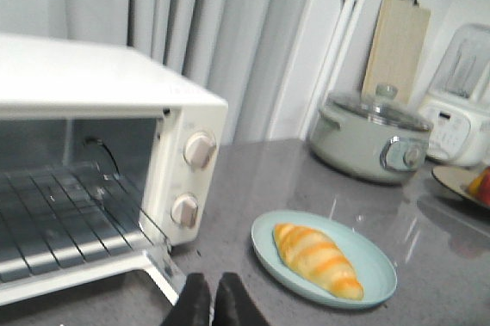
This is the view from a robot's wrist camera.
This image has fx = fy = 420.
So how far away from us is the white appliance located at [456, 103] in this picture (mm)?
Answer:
1131 mm
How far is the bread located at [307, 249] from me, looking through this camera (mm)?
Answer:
552 mm
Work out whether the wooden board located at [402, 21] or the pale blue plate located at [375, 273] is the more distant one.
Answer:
The wooden board
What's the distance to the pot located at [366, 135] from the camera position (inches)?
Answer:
33.4 in
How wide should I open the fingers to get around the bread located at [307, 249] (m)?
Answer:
0.062 m
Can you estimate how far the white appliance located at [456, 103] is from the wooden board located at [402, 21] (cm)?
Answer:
25.9 cm
